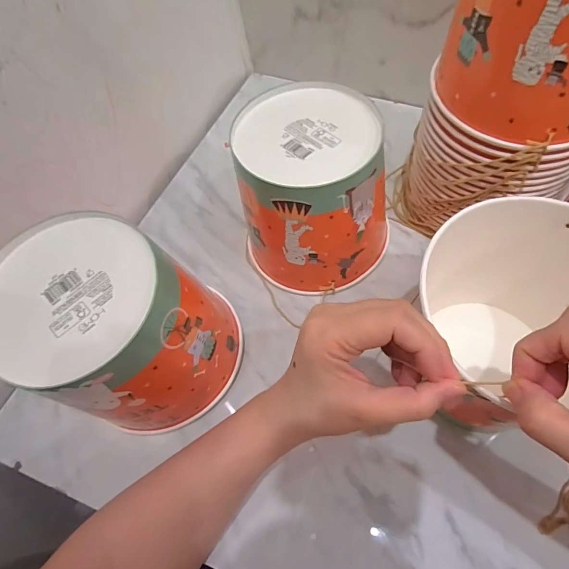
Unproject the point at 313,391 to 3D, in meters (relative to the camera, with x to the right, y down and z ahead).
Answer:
(0.018, 0.063, 0.207)

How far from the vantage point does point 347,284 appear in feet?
1.302

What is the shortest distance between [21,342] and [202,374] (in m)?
0.123

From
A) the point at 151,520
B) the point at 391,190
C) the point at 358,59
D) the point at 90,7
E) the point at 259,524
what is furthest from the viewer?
the point at 358,59

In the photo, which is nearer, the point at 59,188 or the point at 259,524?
the point at 259,524

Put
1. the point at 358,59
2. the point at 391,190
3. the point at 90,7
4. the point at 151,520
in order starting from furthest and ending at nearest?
1. the point at 358,59
2. the point at 391,190
3. the point at 90,7
4. the point at 151,520

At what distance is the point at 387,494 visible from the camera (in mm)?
289

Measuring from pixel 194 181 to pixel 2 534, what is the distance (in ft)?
1.537

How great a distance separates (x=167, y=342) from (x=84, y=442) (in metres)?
0.180

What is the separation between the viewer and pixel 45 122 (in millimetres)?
378

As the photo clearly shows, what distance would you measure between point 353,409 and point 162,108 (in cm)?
43.1

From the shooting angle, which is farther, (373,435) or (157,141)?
(157,141)

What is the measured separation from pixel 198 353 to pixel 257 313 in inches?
4.15

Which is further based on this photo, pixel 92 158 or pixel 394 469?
pixel 92 158

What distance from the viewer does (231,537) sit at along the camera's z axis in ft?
0.956

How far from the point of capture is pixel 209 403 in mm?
349

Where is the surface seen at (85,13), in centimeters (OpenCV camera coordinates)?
(-16.9, -23.2, 38.5)

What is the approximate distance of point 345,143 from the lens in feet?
1.093

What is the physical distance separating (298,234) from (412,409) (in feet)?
0.641

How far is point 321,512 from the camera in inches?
11.48

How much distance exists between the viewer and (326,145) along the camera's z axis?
336 millimetres

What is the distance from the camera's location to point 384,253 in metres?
0.414

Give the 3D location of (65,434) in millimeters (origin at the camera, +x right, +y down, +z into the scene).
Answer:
(-209, 149, 371)
